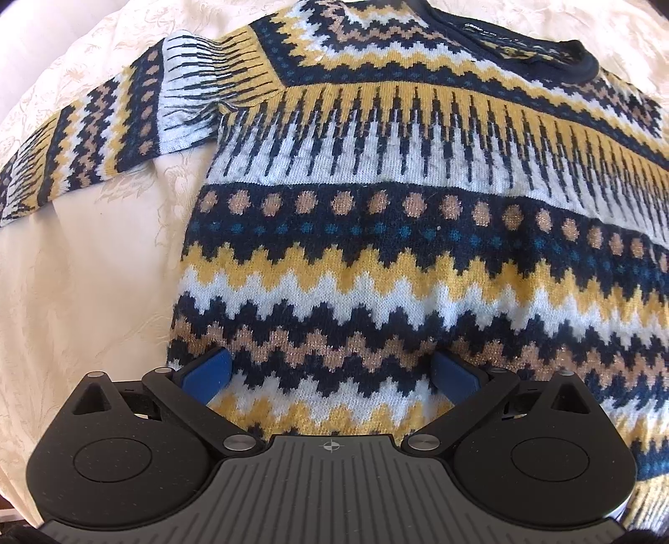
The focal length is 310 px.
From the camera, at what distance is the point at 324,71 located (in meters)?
0.173

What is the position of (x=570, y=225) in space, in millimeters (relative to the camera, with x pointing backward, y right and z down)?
(-123, 121, -27)

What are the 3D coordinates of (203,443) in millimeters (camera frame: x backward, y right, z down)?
(-61, -30, 39)

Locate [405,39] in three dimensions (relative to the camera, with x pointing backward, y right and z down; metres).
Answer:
(-0.177, 0.054, -0.179)

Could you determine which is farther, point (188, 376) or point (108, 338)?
point (108, 338)

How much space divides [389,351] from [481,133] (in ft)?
0.421

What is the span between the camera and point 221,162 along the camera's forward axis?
154 mm

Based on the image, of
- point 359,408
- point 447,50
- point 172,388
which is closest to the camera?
point 172,388

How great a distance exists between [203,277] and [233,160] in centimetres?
6.6

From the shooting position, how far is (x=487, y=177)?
0.446ft

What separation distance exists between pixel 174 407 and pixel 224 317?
2.57 inches

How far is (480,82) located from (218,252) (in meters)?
0.195

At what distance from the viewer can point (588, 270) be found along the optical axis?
0.115 m

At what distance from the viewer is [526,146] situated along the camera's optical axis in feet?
0.463

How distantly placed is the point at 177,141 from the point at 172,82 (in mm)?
62

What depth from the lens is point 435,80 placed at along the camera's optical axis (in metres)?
0.162

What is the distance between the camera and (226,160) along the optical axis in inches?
6.07

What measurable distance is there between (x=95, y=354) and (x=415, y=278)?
17.6cm

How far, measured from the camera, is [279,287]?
0.437ft

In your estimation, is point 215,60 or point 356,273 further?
point 215,60

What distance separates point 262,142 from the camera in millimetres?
156

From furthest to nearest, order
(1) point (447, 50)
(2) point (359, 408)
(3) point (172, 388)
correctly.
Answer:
(1) point (447, 50) → (2) point (359, 408) → (3) point (172, 388)
